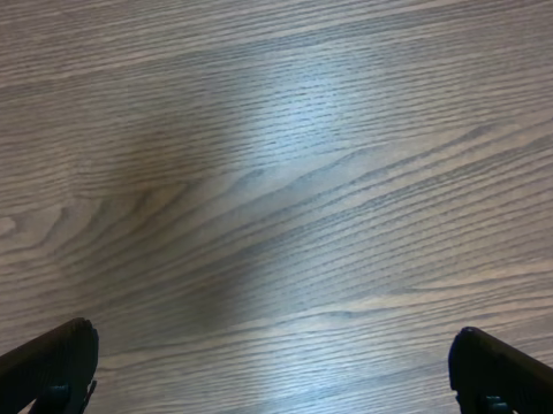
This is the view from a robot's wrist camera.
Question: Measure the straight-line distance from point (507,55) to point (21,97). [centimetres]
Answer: 36.3

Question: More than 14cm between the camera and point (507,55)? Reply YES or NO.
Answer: YES

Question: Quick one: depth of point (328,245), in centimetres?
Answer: 29.8

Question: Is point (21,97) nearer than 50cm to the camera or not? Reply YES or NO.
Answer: YES

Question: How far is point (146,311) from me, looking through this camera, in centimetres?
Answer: 29.4

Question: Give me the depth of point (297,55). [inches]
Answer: 10.8

